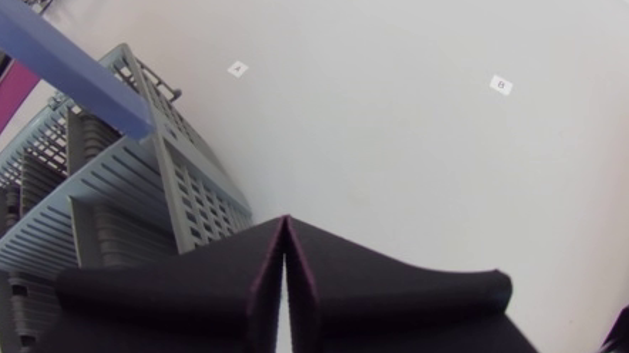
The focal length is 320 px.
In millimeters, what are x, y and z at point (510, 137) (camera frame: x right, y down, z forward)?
(146, -25, 207)

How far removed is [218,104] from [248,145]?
57 millimetres

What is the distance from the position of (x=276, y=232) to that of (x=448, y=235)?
149 mm

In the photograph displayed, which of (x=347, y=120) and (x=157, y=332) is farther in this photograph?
(x=347, y=120)

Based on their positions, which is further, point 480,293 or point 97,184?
point 97,184

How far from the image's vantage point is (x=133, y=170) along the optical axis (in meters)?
0.14

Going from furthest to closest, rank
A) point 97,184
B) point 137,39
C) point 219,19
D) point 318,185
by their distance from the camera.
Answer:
point 137,39, point 219,19, point 318,185, point 97,184

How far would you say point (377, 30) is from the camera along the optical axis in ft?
0.89

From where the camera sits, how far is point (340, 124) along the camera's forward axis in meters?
0.24

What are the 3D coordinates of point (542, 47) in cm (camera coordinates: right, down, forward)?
(21.7, -11.0, 22.8)

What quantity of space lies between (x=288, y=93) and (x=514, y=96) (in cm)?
18.9

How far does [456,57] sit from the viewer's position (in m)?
0.24

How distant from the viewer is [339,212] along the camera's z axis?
21.4 cm

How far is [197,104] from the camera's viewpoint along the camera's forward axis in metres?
0.28

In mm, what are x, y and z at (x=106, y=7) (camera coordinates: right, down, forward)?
(-372, -294, 432)

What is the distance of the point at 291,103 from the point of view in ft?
0.84

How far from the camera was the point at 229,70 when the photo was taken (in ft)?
0.94

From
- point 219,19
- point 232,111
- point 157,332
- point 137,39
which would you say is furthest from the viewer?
point 137,39

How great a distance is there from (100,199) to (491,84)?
281mm

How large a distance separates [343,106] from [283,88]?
5.5cm

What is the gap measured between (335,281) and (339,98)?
211mm

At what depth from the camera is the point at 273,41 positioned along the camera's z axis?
0.29 m

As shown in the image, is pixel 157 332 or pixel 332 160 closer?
pixel 157 332
